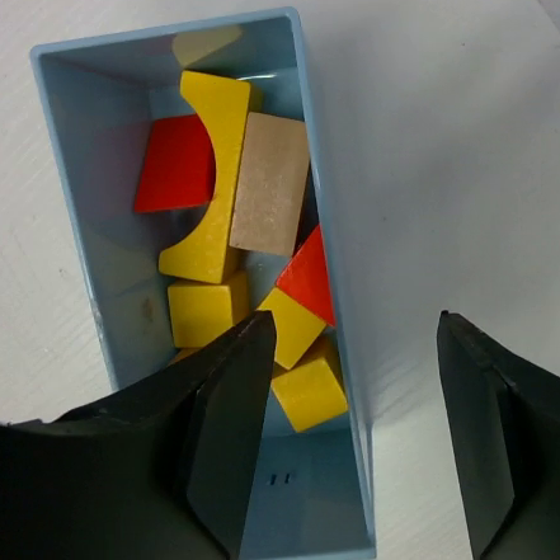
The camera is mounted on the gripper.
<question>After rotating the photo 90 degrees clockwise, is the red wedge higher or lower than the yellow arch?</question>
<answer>lower</answer>
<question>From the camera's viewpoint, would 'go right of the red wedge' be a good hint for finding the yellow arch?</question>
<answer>no</answer>
